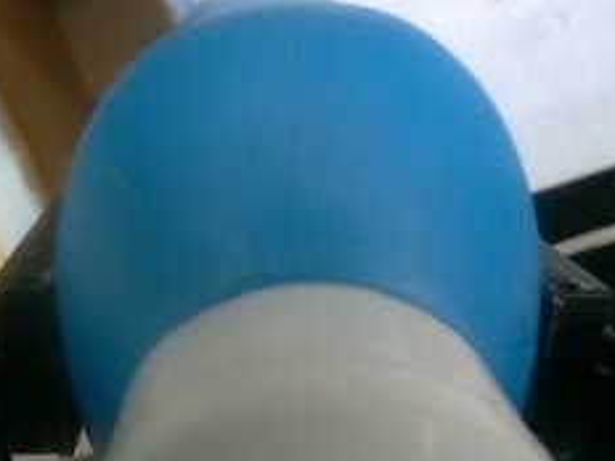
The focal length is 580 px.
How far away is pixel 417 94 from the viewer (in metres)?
0.08

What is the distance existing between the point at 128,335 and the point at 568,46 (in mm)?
442

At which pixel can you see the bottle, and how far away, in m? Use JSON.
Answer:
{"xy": [298, 221], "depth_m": 0.069}

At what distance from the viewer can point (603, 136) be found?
467mm

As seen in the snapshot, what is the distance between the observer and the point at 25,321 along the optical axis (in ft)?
0.24

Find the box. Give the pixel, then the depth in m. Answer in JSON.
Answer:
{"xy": [46, 38], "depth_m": 0.337}

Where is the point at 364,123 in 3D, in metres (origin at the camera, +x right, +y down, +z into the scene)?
(0.007, -0.013, 0.073)

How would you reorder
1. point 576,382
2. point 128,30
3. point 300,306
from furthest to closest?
point 128,30 > point 576,382 > point 300,306

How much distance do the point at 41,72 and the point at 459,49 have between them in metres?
0.29

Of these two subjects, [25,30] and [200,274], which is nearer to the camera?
[200,274]

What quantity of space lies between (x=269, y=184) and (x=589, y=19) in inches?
17.10

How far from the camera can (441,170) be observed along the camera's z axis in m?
0.07

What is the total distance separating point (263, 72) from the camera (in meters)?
0.07

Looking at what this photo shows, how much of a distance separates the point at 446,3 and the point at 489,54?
48 mm

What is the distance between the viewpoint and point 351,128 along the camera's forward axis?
0.07 metres

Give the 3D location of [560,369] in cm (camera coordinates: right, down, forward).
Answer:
(3.4, 1.9, 8.7)

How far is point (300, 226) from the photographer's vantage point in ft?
0.23

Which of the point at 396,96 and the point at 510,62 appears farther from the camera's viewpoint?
the point at 510,62

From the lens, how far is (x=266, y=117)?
0.232 feet
